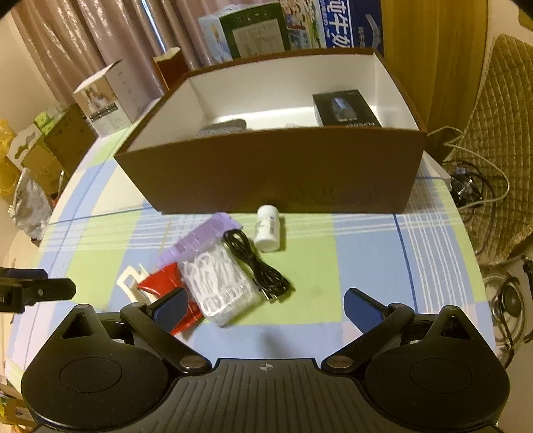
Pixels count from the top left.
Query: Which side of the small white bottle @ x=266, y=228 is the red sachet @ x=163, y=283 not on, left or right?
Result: right
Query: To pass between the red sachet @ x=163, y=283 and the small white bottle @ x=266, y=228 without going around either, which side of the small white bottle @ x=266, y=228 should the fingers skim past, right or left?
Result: left
